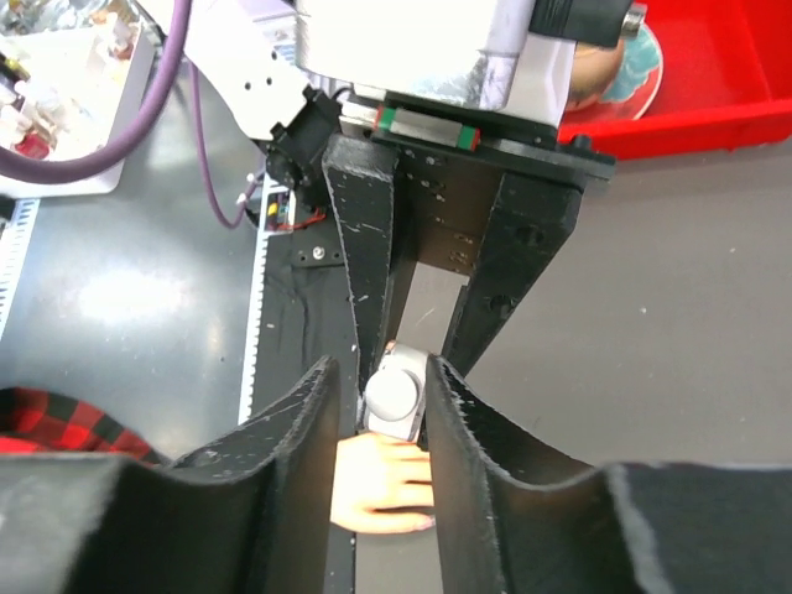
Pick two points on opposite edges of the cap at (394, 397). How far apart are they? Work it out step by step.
Actual size: about 1.8 cm
Endpoints: (372, 375), (409, 412)
Size in pixels = sqrt((409 - 372)^2 + (412 - 375)^2) = 52 px
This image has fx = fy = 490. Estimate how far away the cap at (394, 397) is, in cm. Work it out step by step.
Distance from the camera = focal length * actual size / size in pixels = 490 * 1.8 / 52 = 17.0 cm
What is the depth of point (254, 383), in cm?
51.7
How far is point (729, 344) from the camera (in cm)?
44.3
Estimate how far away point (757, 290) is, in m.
0.453
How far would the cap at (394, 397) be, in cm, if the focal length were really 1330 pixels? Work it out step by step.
Distance from the camera = focal length * actual size / size in pixels = 1330 * 1.8 / 52 = 46.0 cm
